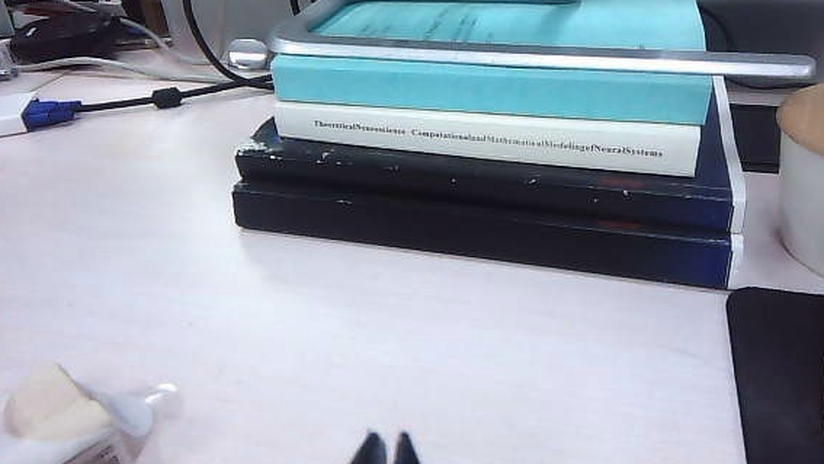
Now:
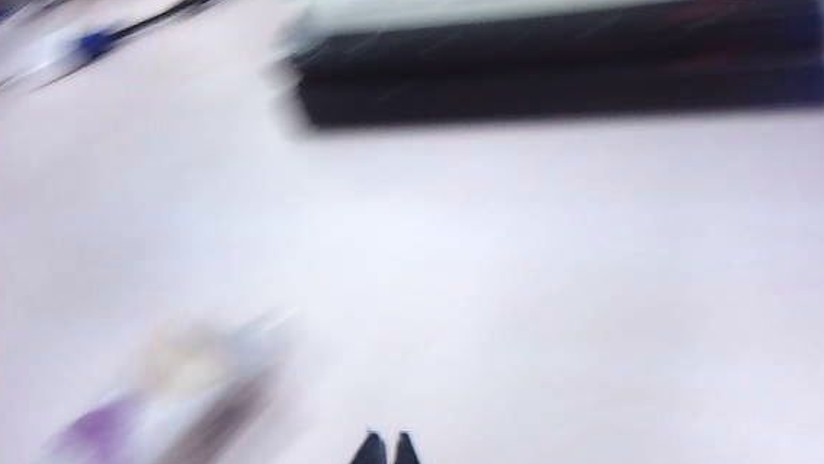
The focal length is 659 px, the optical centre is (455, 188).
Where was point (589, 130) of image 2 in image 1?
[508, 272]
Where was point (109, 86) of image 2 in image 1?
[55, 152]
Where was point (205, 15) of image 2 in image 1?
[171, 111]
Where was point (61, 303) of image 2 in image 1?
out of view
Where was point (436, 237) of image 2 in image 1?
[345, 340]
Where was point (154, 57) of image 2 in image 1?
[109, 136]
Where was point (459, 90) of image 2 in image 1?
[398, 213]
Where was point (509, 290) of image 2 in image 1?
[406, 399]
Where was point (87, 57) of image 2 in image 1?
[40, 123]
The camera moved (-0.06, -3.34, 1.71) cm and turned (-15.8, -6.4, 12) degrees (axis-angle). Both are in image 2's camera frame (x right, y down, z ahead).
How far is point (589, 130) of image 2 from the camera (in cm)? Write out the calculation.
Same point in image 1: (508, 272)
Lens distortion: small
Without the rotation = (508, 272) rotated by (15.8, 6.4, -12) degrees = (581, 69)
Disparity in y = 69 − 130 = -61 px
Pixels from centre = 69 − 188 = -119 px
Depth = (focal length × move down − pixels from centre × move ahead) ÷ disparity = (659 × (-3.34) − (-119) × 1.71) ÷ (-61) = (-2201.06 − (-203.49)) ÷ (-61) = -1997.57 ÷ (-61) = 32.7 cm
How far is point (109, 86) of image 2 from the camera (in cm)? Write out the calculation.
Same point in image 1: (55, 152)
Lens distortion: small
Without the rotation = (55, 152) rotated by (15.8, 6.4, -12) degrees = (120, 48)
Disparity in y = 48 − 86 = -38 px
Pixels from centre = 48 − 188 = -140 px
Depth = (focal length × move down − pixels from centre × move ahead) ÷ disparity = (659 × (-3.34) − (-140) × 1.71) ÷ (-38) = (-2201.06 − (-239.4)) ÷ (-38) = -1961.66 ÷ (-38) = 51.6 cm
